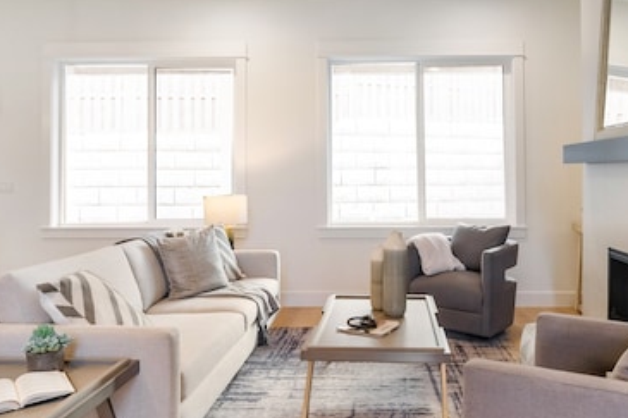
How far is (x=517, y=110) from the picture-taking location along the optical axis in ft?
14.7

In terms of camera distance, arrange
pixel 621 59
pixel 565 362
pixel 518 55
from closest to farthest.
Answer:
pixel 565 362 → pixel 621 59 → pixel 518 55

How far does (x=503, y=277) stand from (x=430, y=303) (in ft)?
2.72

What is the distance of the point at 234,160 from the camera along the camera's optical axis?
16.0ft

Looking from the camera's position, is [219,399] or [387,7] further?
[387,7]

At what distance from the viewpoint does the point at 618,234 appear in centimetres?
293

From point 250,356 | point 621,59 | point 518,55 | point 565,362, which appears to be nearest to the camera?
point 565,362

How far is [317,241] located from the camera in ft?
15.8

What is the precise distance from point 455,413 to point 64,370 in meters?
1.74

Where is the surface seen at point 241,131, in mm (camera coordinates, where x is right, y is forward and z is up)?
(-629, 4838, 710)

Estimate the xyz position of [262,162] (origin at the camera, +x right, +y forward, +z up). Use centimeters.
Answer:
(-44, 484, 43)

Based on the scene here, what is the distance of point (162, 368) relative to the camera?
6.96 feet

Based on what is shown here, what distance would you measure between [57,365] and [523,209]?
3.75 meters

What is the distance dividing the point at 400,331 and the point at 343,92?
281cm

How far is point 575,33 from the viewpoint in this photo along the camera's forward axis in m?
4.37

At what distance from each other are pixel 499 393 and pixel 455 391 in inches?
66.1

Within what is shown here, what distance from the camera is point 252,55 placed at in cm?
479

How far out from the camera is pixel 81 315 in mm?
2332

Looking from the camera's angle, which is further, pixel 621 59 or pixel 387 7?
pixel 387 7

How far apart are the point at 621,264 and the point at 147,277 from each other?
2.79 metres

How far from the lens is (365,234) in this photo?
474cm

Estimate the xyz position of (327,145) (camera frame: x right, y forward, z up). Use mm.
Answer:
(141, 4790, 586)

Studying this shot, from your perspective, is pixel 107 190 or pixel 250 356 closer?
pixel 250 356
